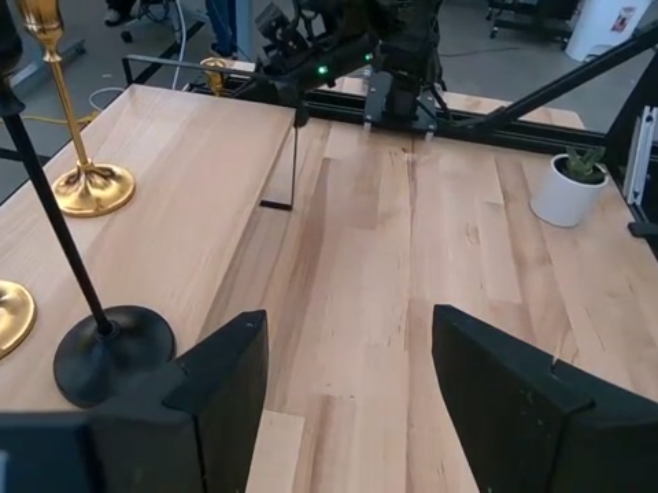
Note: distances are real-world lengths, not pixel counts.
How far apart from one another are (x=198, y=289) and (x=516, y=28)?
4.081 meters

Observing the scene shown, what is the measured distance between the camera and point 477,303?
525mm

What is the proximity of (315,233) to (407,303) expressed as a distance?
15.1 cm

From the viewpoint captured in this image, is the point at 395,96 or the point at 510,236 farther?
the point at 395,96

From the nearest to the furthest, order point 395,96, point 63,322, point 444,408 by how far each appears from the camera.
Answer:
point 63,322, point 444,408, point 395,96

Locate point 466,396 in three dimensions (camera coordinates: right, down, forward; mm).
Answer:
(27, 30, 88)

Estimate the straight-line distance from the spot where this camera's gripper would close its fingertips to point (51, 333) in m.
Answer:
0.249

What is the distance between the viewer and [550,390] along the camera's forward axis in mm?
65

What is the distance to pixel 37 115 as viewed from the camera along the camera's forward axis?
2188 millimetres

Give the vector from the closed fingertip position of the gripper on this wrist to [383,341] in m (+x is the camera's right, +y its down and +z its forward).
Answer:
(0.051, 0.081, 0.363)

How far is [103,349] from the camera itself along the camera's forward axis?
26.3 cm

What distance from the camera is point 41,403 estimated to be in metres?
0.243

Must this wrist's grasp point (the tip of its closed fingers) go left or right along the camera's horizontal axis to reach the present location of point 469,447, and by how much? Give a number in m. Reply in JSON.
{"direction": "right", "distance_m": 0.022}

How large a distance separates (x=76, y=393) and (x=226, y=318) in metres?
0.228

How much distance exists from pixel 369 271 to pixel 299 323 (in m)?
0.116

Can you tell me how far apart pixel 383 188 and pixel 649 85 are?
1.425 feet

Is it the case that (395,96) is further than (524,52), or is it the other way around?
(524,52)

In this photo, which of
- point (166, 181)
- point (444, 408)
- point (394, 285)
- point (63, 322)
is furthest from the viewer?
point (394, 285)

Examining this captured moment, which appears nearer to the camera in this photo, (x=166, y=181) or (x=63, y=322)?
(x=63, y=322)

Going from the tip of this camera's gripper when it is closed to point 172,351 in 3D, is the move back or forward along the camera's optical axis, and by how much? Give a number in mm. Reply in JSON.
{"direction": "forward", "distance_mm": 164}

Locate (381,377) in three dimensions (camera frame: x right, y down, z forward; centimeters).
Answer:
(5.2, 13.1, 44.3)

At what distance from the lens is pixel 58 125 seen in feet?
7.054

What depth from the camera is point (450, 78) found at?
9.559ft

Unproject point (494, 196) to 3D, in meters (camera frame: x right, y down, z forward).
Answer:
(0.248, -0.075, 0.677)

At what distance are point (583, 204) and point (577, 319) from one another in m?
0.179

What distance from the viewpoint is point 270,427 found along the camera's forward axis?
39.4cm

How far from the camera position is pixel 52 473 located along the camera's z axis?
0.116 ft
